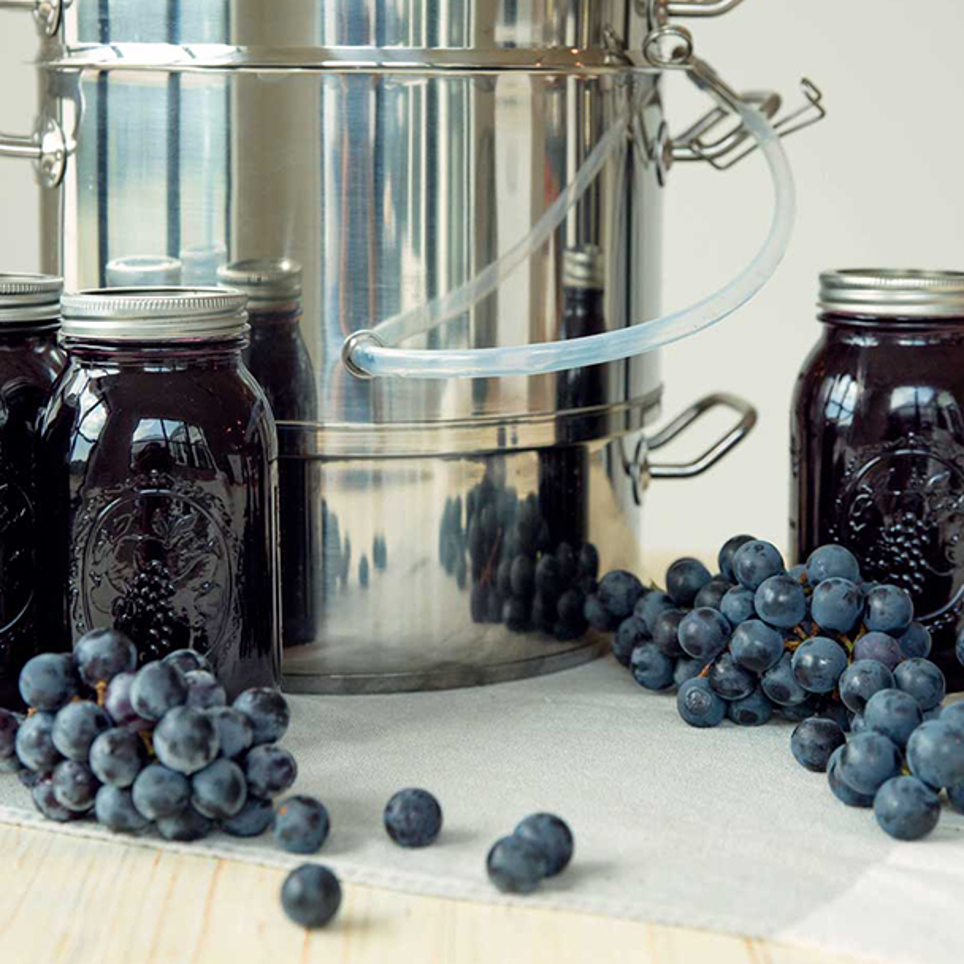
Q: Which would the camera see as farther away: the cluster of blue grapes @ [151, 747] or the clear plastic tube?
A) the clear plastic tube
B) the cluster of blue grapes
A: A)
